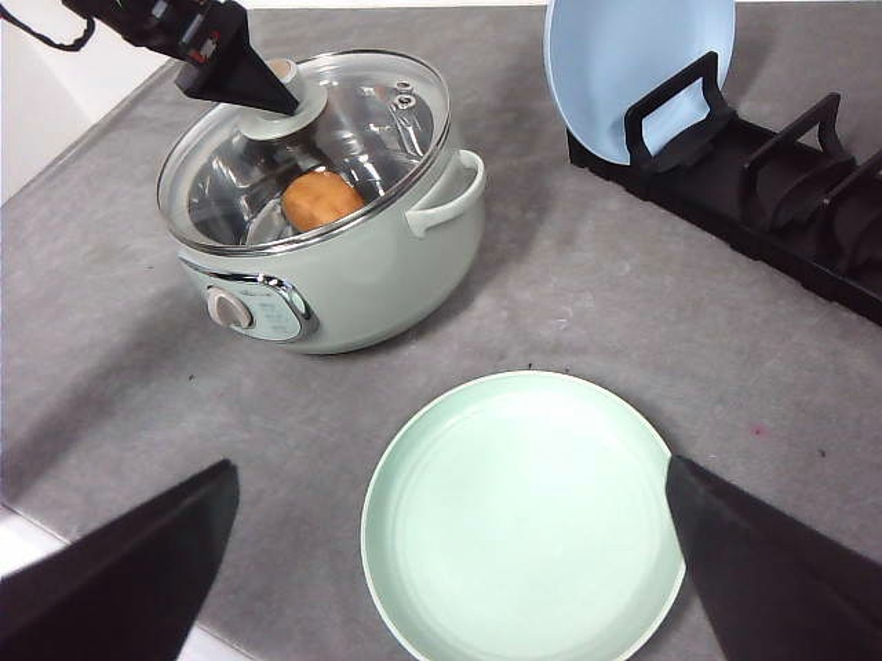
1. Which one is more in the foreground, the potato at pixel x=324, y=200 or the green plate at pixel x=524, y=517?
green plate
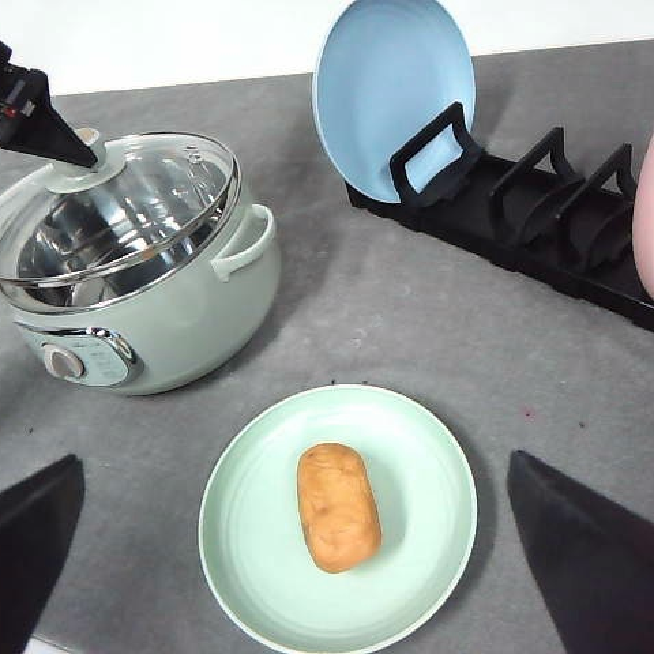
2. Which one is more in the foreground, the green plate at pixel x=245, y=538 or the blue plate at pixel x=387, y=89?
green plate
